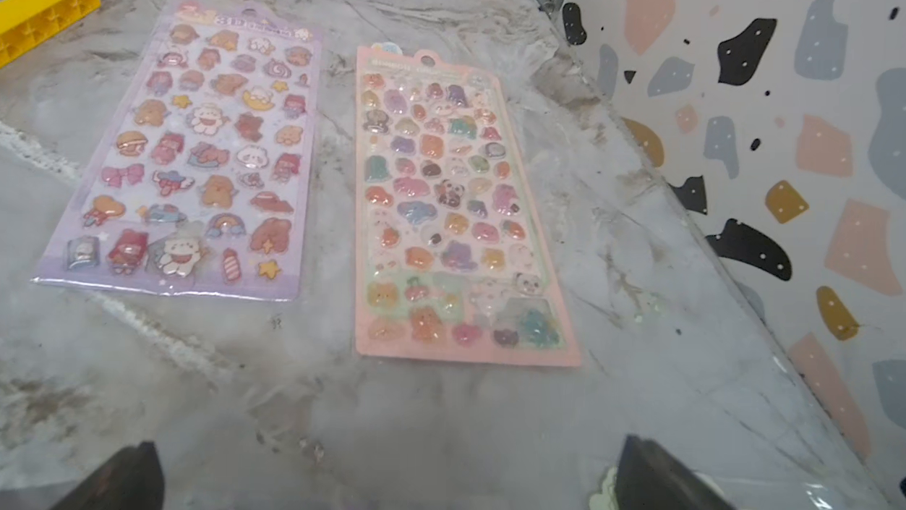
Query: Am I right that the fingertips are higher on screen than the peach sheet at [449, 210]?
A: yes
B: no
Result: B: no
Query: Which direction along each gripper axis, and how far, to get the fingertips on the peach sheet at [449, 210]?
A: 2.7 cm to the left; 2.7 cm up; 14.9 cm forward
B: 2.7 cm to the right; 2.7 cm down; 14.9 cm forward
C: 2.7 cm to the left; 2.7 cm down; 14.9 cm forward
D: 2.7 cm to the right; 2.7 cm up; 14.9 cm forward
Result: B: 2.7 cm to the right; 2.7 cm down; 14.9 cm forward
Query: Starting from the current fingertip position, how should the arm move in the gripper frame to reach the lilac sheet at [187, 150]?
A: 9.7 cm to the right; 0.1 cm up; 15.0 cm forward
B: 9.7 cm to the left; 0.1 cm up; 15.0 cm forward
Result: B: 9.7 cm to the left; 0.1 cm up; 15.0 cm forward
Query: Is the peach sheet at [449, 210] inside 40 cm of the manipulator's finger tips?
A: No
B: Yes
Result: B: Yes
